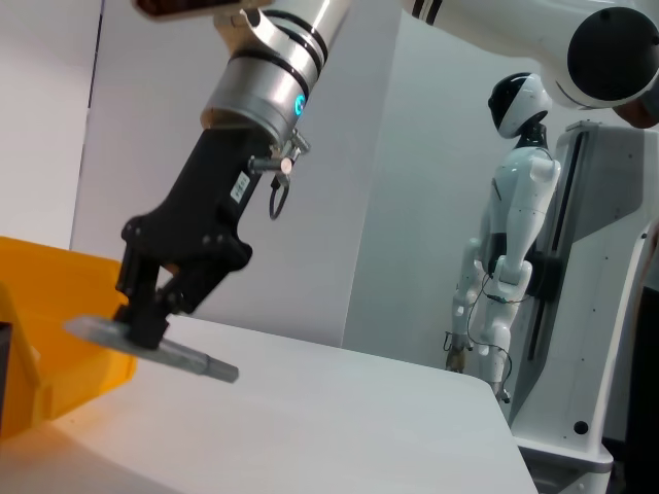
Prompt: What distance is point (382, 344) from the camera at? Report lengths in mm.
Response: 2804 millimetres

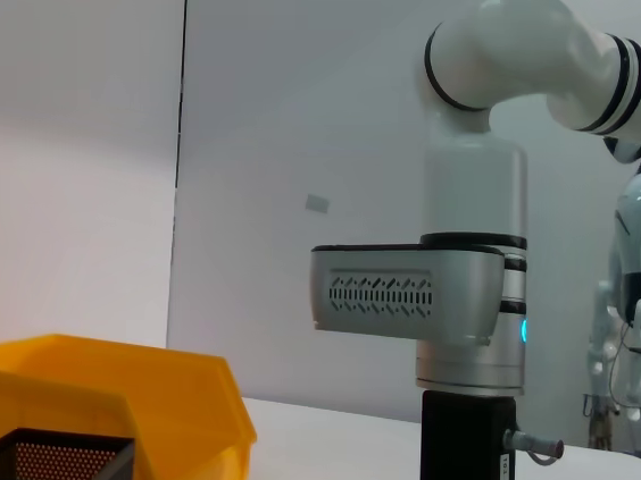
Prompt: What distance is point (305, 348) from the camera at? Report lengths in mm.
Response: 904 millimetres

